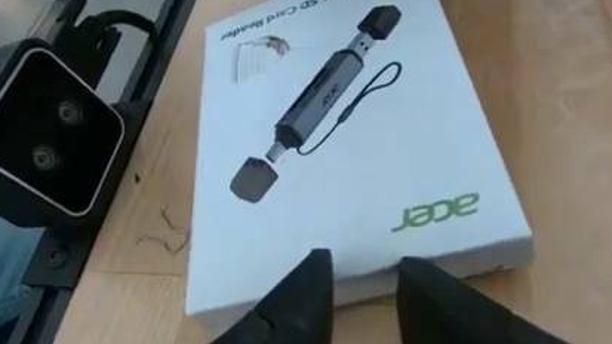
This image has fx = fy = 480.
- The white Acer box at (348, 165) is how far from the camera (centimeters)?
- Maybe 12.7 centimeters.
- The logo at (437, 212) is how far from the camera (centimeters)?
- Maybe 11.1 centimeters.
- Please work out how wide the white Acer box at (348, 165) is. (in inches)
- I'd estimate 3.3 inches.
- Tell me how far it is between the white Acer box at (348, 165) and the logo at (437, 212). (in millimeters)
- I get 28 millimeters.
